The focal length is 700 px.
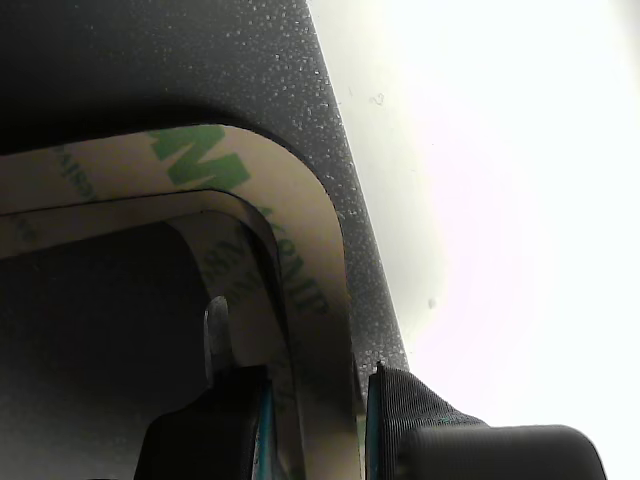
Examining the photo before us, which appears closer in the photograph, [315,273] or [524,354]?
[315,273]

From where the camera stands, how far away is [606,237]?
0.143 meters

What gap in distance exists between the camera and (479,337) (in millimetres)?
149

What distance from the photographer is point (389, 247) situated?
0.140 m

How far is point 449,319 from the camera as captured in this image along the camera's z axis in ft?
0.483

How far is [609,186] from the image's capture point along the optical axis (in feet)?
0.456

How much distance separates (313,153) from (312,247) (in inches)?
0.94

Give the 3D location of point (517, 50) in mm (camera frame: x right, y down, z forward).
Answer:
(37, -41, 127)

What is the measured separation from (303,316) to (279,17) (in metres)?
0.055

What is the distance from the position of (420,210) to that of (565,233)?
0.034 meters

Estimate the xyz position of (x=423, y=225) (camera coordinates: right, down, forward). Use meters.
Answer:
(0.019, -0.006, 0.139)

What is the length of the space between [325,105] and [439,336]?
5.6 centimetres

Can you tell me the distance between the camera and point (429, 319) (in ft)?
0.481

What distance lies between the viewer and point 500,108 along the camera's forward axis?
0.131 meters

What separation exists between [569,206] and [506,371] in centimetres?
4.1

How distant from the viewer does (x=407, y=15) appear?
0.123 meters

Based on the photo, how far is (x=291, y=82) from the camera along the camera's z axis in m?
0.125

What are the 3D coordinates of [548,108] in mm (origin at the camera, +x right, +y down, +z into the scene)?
(44, -30, 132)
